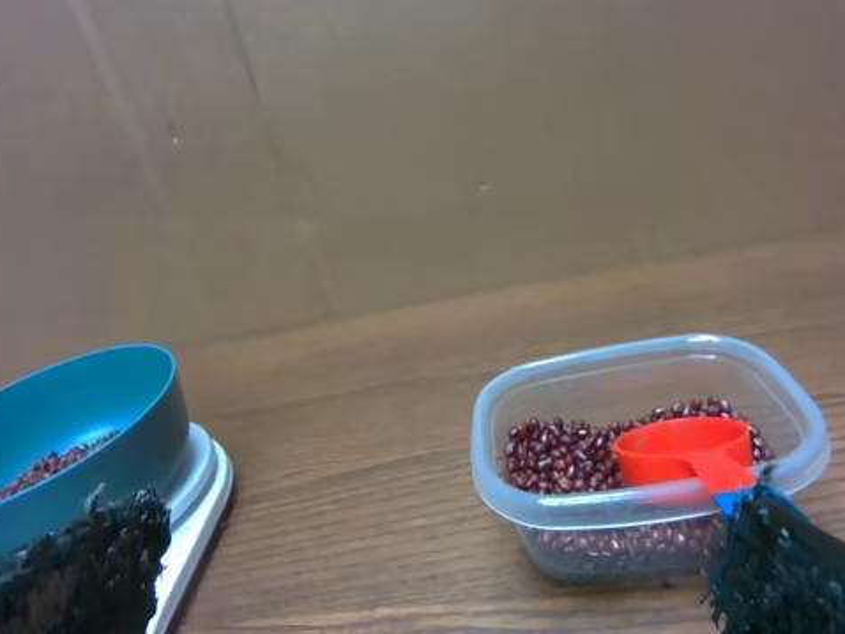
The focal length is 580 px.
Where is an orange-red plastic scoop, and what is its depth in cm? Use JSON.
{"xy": [669, 460], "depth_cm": 25.7}
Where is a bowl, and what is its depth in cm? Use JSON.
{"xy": [106, 392], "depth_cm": 42.7}
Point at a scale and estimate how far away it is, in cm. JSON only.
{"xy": [197, 493], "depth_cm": 36.6}
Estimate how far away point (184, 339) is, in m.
0.67
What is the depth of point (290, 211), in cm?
59.4
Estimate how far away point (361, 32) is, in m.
0.51
